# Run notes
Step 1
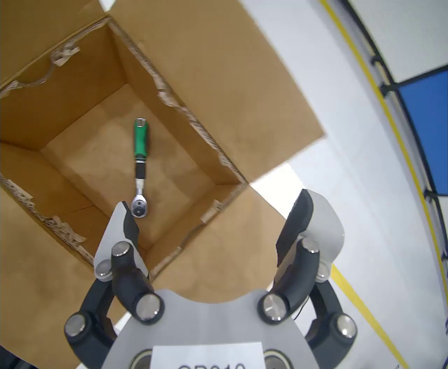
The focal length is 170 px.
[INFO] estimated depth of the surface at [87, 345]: 58mm
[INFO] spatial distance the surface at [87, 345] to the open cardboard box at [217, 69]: 246mm
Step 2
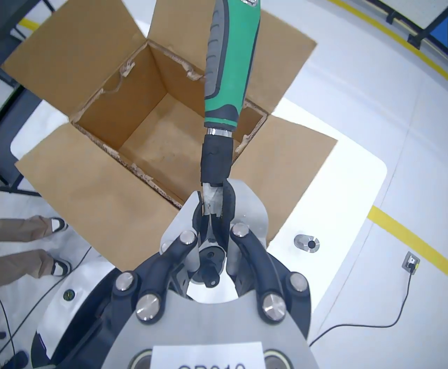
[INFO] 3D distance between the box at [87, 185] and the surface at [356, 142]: 1474mm
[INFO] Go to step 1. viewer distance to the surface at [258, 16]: 1124mm
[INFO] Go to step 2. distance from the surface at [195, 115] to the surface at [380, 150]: 1364mm
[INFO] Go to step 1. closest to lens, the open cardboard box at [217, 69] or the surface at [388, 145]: the open cardboard box at [217, 69]
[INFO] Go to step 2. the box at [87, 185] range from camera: 265mm
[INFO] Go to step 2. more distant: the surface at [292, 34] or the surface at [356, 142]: the surface at [356, 142]
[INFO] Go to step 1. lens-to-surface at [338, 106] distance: 1387mm
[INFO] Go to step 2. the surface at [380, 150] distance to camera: 1139mm
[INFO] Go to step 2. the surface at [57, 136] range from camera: 286mm
